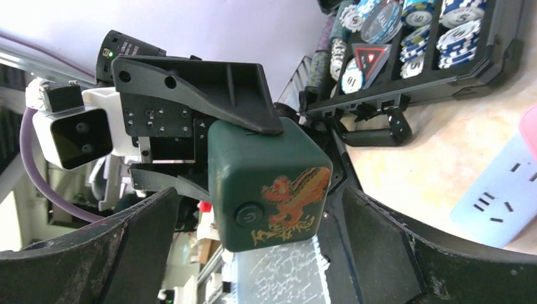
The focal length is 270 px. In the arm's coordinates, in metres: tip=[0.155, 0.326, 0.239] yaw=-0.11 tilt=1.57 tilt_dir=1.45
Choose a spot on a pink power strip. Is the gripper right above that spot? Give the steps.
Pink power strip: at (524, 129)
Spot straight below the gripper: (261, 191)
Offset right in the image: about 0.081 m
Offset up in the image: about 0.052 m
Image right, in the arm's axes = (cos(yaw), sin(yaw)) = (cos(-0.11), sin(-0.11)) = (0.994, -0.110)
Image up, in the arm's axes = (-sin(yaw), cos(yaw)) = (0.110, 0.994)
Move = offset right * image right + offset up * image up = 0.081 * (0.994, -0.110) + 0.052 * (0.110, 0.994) = (0.086, 0.043) m
New position = tip + move = (0.155, 0.326) + (0.086, 0.043) = (0.241, 0.369) m
Distance to move = sqrt(0.086^2 + 0.043^2) = 0.096 m
Lined up (within 0.02 m)? 0.096 >= 0.02, so no
